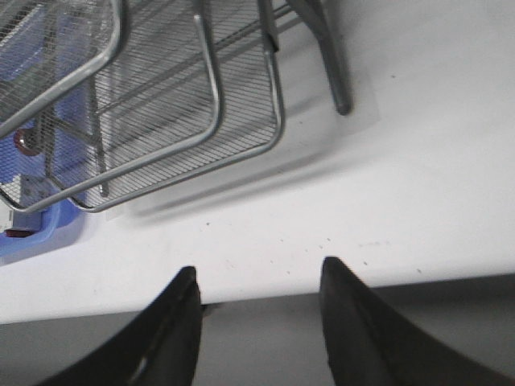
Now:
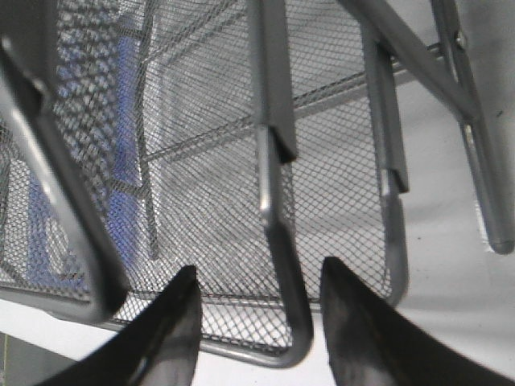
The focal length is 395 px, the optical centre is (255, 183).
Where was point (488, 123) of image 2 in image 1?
[334, 44]
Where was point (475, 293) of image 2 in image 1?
[332, 144]
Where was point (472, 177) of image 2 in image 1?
[326, 73]
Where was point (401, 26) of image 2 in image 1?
out of view
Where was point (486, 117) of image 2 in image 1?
[333, 40]
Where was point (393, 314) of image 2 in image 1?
on the gripper
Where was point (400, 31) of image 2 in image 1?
out of view
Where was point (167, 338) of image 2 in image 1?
on the gripper
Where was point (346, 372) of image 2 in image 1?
on the gripper
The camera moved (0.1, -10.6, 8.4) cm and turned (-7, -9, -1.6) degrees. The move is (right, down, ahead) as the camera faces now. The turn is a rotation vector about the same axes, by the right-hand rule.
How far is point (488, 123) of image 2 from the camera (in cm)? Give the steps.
Same point in image 1: (334, 44)
Lens distortion: small
Corrected for the turn = (334, 44) rotated by (7, 9, 1.6) degrees = (413, -18)
Parallax in y = -18 - 123 = -141 px
Pixels from centre = -18 - 183 = -201 px
Depth = (focal length × move down - pixels from centre × move ahead) / parallax = (395 × (-10.6) - (-201) × 8.4) / (-141) = (-4187 - (-1688.4)) / (-141) = -2498.6 / (-141) = 17.7 cm
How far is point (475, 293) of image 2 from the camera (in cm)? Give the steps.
Same point in image 1: (332, 144)
Lens distortion: small
Corrected for the turn = (332, 144) rotated by (7, 9, 1.6) degrees = (403, 95)
Parallax in y = 95 - 293 = -198 px
Pixels from centre = 95 - 183 = -88 px
Depth = (focal length × move down - pixels from centre × move ahead) / parallax = (395 × (-10.6) - (-88) × 8.4) / (-198) = (-4187 - (-739.2)) / (-198) = -3447.8 / (-198) = 17.4 cm
